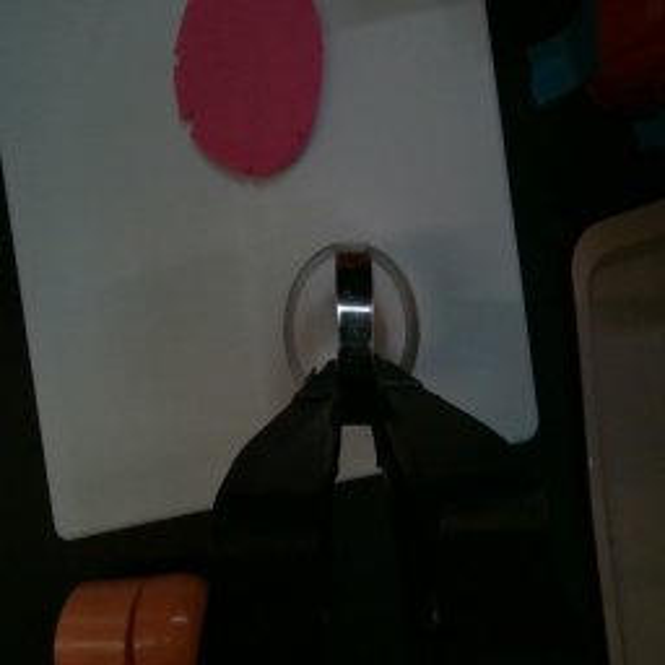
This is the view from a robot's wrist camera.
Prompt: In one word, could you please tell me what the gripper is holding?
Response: Cutter

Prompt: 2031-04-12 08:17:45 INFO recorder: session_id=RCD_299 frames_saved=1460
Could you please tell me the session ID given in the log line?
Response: RCD_299

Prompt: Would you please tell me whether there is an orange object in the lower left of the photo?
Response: Yes, there is.

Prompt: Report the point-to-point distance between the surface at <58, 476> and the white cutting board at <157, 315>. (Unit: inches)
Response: About 3.8 inches.

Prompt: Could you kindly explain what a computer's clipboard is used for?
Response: It temporarily stores copied or cut data so that it can be pasted elsewhere.

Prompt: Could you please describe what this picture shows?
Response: A black gripper holds a round metal cutter over a white board with a flat pinkish-red piece of dough on it, with an orange object and a light-coloured tray nearby.

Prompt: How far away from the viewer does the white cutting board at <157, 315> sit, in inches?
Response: About 9.3 inches.

